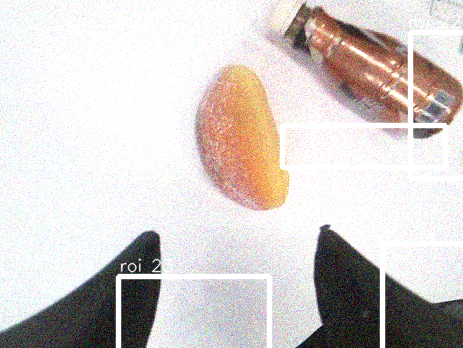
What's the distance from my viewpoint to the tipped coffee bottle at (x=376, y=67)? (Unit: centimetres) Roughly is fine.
27
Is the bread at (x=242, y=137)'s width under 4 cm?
no
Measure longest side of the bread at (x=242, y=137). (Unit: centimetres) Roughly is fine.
11
